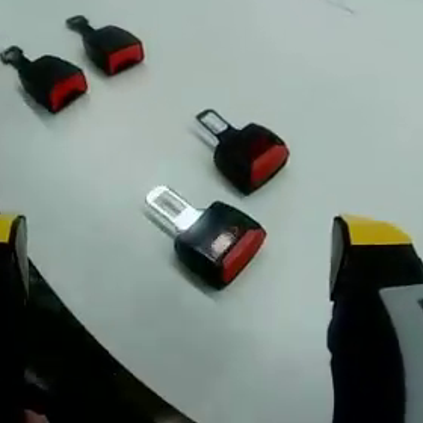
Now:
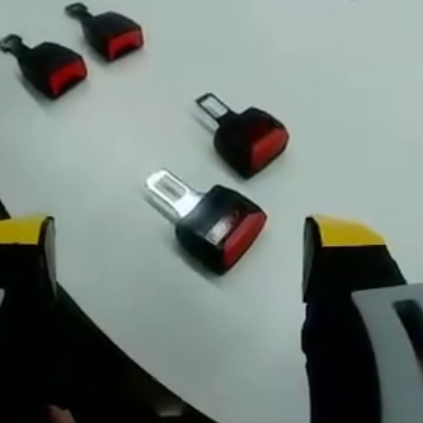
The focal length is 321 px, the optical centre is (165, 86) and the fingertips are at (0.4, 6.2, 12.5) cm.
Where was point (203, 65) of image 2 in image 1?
[204, 78]
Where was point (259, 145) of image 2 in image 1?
[258, 162]
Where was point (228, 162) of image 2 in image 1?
[228, 178]
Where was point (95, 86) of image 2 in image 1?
[96, 101]
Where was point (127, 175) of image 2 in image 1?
[127, 191]
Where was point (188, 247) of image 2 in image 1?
[187, 262]
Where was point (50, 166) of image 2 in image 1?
[51, 180]
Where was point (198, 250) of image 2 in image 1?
[197, 265]
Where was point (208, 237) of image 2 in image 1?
[207, 253]
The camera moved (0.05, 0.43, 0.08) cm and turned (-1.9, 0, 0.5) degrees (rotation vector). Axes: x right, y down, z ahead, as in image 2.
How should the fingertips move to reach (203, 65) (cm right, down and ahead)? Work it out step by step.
In image 1: (204, 78)
Lens distortion: small
Corrected for the turn = (204, 78) rotated by (1.9, 0, -0.5) degrees = (204, 67)
Shift in y = 67 - 65 = 2 px, too small to triangulate
Estimated depth: about 37.8 cm
Right of the camera = (x - centre x) * depth / focal length = (203 - 165) * 37.8 / 321 = 4.5 cm
Down from the camera = (y - centre y) * depth / focal length = (65 - 86) * 37.8 / 321 = -2.5 cm
From the fingertips = (right, down, depth) - fingertips = (4.5, -2.5, 37.8) - (0.4, 6.2, 12.5) = (4.1, -8.7, 25.3) cm
If I closed now, would that point be between the fingertips? no
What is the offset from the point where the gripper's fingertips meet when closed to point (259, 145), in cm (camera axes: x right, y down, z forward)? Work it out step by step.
In image 1: (258, 162)
Lens distortion: small
Corrected for the turn = (258, 162) rotated by (1.9, 0, -0.5) degrees = (258, 150)
Shift in y = 150 - 145 = 5 px, too small to triangulate
Estimated depth: about 25.0 cm
Right of the camera: about 7.6 cm
Down from the camera: about 4.8 cm
From the fingertips = (right, down, depth) - fingertips = (7.6, 4.8, 25.0) - (0.4, 6.2, 12.5) = (7.2, -1.4, 12.5) cm
If I closed now, would that point be between the fingertips? no
